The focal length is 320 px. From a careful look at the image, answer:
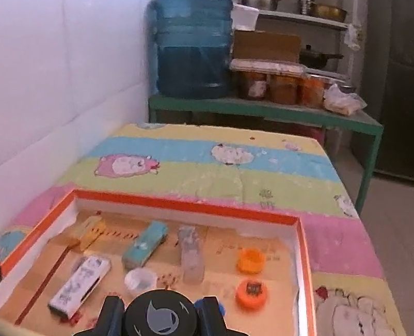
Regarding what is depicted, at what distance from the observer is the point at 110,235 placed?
14.46 inches

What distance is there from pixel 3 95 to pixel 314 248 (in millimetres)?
460

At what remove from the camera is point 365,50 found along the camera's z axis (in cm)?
191.0

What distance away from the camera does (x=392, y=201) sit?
165.5 cm

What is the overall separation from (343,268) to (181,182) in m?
0.283

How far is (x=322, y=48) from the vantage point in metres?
2.123

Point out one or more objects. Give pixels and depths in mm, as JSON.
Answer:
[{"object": "round black ribbed cap", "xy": [160, 327], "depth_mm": 104}]

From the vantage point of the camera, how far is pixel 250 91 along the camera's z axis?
1086 mm

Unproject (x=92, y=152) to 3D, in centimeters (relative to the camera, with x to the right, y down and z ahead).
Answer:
(-23.3, -3.5, 62.7)

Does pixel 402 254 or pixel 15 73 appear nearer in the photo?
pixel 15 73

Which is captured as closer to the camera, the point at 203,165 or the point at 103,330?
the point at 103,330

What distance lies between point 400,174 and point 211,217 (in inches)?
80.00

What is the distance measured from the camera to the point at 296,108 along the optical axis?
1046 millimetres

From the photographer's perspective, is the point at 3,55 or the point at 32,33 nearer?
the point at 3,55

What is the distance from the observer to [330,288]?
0.310 meters

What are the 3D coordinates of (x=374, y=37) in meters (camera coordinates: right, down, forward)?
(1.112, -0.896, 1.779)

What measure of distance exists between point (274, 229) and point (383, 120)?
181.1cm

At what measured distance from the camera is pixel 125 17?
0.784m
